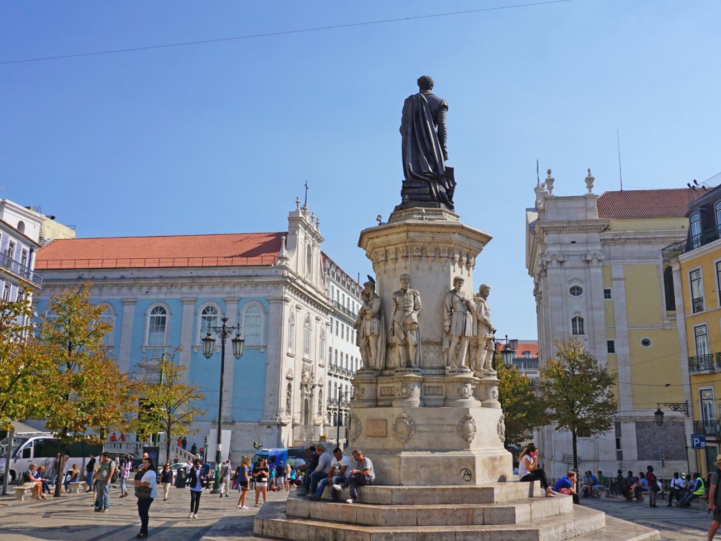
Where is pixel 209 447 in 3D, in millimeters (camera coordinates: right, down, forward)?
(-7904, 9335, 38194)

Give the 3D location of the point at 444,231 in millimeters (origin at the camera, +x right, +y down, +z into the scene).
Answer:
(1579, -724, 13116)

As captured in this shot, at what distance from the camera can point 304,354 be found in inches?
2344

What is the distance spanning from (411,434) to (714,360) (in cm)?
2520

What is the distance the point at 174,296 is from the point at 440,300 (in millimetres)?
45024

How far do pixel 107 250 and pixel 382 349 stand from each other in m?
52.0

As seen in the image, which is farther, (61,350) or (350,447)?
(61,350)

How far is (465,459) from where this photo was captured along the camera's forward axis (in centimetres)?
1169

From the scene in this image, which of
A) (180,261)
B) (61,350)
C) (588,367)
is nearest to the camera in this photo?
(61,350)

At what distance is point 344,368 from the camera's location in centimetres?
7528

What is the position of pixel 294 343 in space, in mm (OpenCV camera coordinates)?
(-5208, 5799, 56684)

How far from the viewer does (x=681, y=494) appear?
24.8 metres

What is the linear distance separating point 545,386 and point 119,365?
32251 mm

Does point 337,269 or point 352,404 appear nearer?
point 352,404

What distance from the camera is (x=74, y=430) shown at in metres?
25.7

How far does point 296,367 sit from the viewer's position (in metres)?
57.3

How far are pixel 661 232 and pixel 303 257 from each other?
2894 centimetres

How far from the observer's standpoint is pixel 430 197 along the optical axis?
14097 millimetres

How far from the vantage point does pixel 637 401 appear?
47.0 meters

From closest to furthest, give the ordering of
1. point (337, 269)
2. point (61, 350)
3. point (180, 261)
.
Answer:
point (61, 350) → point (180, 261) → point (337, 269)

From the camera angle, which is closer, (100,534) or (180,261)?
(100,534)

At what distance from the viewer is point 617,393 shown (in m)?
46.5

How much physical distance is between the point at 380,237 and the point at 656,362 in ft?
132
